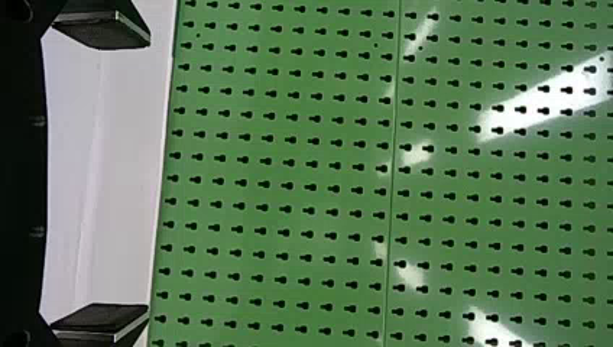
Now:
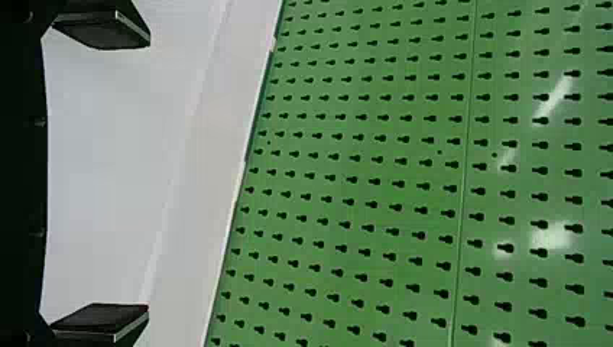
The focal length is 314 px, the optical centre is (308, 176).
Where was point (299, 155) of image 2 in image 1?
[237, 49]
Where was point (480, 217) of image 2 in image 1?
[409, 103]
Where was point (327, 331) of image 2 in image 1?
[284, 216]
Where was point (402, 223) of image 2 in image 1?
[346, 112]
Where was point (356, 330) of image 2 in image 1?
[310, 211]
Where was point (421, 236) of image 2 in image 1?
[362, 123]
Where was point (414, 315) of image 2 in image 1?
[359, 191]
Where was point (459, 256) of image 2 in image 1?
[394, 136]
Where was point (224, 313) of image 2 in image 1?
[172, 218]
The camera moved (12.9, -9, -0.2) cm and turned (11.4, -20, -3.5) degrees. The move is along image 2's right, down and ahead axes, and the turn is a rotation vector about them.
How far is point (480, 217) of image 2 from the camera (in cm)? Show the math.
Same point in image 1: (409, 103)
Lens distortion: small
Corrected for the turn = (409, 103) rotated by (-11.4, 20, 3.5) degrees = (550, 170)
Disparity in x = 550 − 480 = 70 px
Pixels from centre = 550 − 308 = 242 px
Depth = (focal length × move right − pixels from centre × move ahead) ÷ disparity = (314 × 12.9 − 242 × (-0.2)) ÷ 70 = (4050.6 − (-48.4)) ÷ 70 = 4099 ÷ 70 = 58.6 cm
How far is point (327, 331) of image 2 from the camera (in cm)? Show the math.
Same point in image 1: (284, 216)
Lens distortion: small
Corrected for the turn = (284, 216) rotated by (-11.4, 20, 3.5) degrees = (393, 287)
Disparity in x = 393 − 327 = 66 px
Pixels from centre = 393 − 308 = 85 px
Depth = (focal length × move right − pixels from centre × move ahead) ÷ disparity = (314 × 12.9 − 85 × (-0.2)) ÷ 66 = (4050.6 − (-17)) ÷ 66 = 4067.6 ÷ 66 = 61.6 cm
